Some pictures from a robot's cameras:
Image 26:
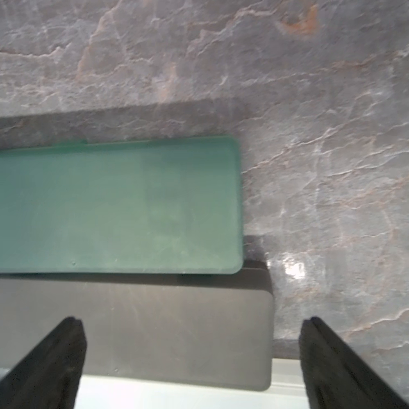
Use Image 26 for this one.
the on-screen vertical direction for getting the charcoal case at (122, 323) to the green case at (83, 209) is up
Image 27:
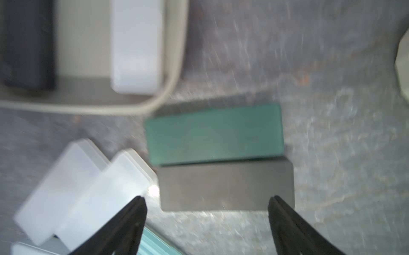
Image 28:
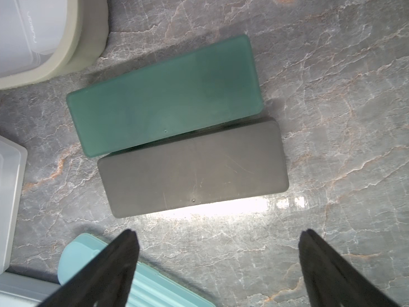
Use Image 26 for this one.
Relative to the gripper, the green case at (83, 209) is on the left.
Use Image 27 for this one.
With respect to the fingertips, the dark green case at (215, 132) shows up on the right side of the frame.
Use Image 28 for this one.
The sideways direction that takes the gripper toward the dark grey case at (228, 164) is right.
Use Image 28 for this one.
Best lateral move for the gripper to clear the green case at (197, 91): right.
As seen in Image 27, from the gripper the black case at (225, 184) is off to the right.
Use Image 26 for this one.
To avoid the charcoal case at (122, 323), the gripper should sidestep right.
